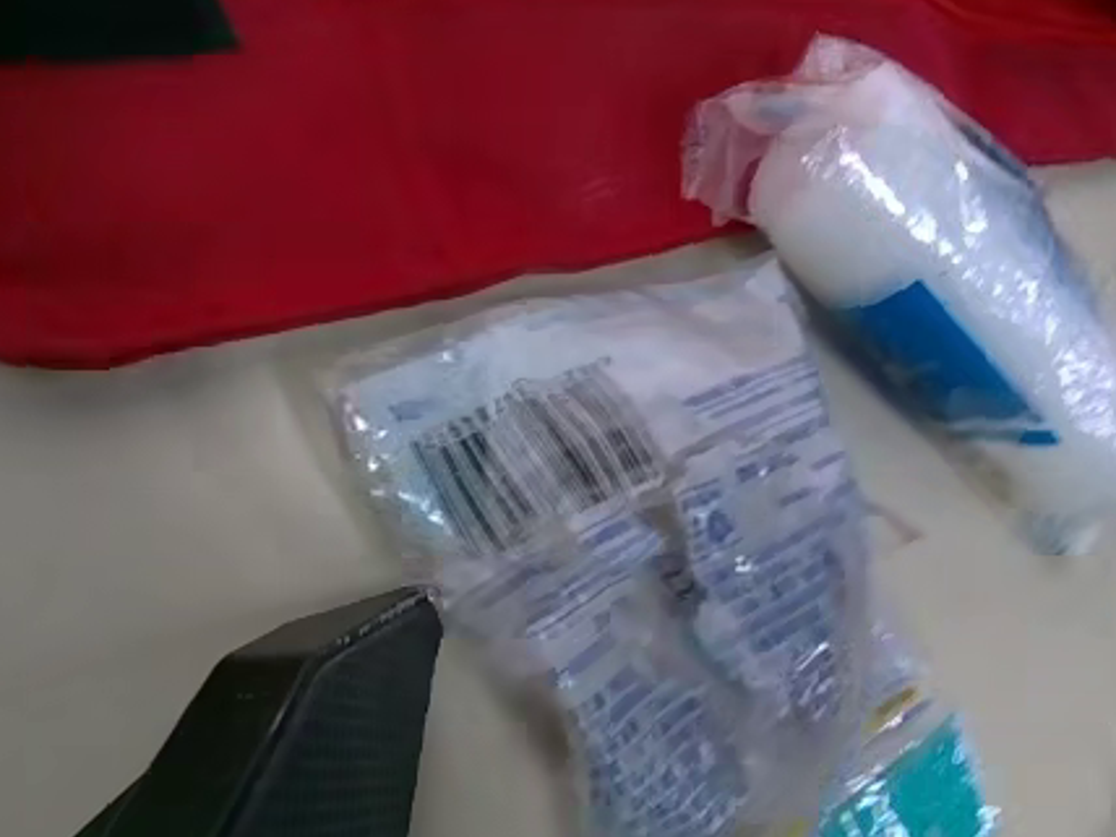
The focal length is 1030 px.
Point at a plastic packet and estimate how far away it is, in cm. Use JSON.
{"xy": [911, 225], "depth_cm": 14.5}
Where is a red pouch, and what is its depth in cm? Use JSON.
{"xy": [465, 76], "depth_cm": 11.9}
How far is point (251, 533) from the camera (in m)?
0.094
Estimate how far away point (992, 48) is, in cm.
21.5
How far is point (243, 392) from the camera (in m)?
0.098
